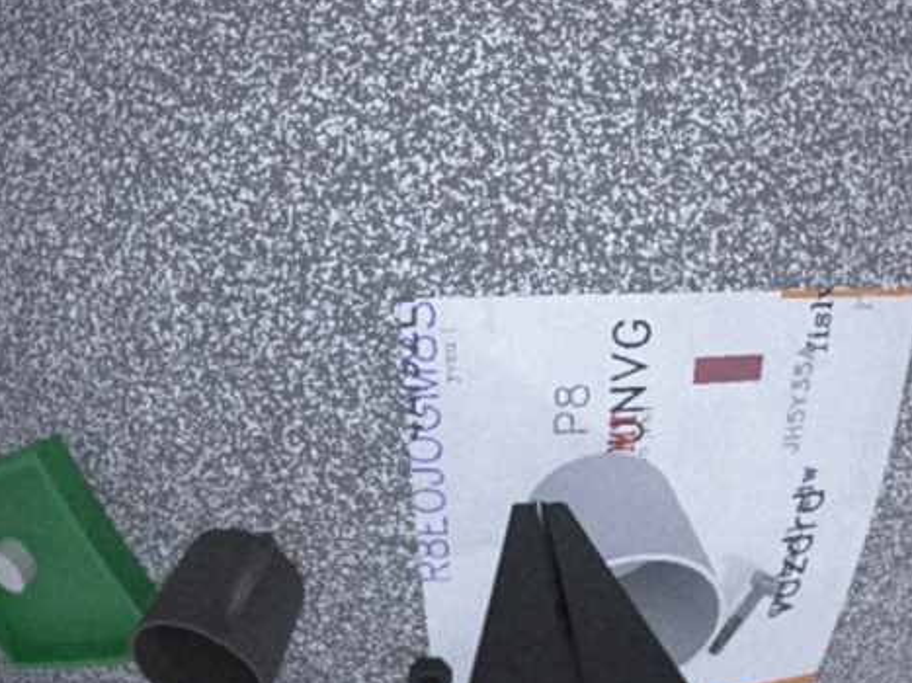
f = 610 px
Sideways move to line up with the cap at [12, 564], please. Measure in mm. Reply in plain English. Should be 347 mm left.
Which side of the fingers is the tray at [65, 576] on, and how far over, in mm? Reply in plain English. Close to 314 mm left.
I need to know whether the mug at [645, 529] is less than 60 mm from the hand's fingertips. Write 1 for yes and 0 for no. 0
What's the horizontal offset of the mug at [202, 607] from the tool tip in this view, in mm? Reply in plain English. Roughly 154 mm left for the mug at [202, 607].
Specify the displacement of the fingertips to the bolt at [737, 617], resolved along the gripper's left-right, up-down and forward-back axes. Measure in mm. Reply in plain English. Travel 147 mm right, 192 mm down and 136 mm forward.
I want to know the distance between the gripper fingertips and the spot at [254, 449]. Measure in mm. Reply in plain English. 219 mm from the fingertips.
